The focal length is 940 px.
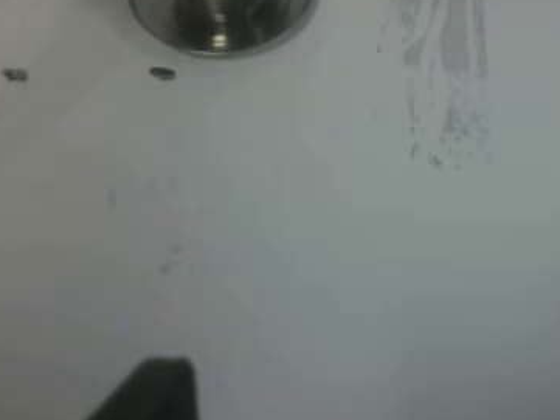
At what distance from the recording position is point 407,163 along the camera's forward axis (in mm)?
433

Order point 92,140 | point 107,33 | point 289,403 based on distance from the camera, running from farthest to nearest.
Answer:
point 107,33, point 92,140, point 289,403

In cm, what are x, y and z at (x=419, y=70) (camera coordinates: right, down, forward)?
(6.9, -6.9, 46.3)

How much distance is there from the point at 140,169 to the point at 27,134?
0.06 metres

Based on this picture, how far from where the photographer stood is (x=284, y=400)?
1.231ft

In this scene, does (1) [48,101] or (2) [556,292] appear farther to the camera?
(1) [48,101]

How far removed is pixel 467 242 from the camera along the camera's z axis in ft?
1.34

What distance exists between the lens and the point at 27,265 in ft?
1.36

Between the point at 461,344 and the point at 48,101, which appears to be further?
the point at 48,101

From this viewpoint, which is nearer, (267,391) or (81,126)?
(267,391)

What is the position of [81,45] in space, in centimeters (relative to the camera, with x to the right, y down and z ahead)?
(-9.9, -8.3, 48.1)

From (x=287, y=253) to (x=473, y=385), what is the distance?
0.10 m

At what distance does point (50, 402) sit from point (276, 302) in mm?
293

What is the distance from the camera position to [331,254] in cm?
40.9

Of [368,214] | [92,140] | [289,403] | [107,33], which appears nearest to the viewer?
[289,403]

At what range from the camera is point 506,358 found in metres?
0.38

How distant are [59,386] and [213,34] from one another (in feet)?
1.23

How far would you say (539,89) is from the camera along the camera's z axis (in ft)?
1.49

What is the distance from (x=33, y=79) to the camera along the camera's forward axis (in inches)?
18.52

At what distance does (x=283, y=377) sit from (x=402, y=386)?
1.86 inches

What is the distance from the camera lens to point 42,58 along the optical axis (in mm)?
478

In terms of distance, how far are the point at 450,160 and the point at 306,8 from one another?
0.382 ft

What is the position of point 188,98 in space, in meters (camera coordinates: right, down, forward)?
(-0.044, -0.054, 0.460)
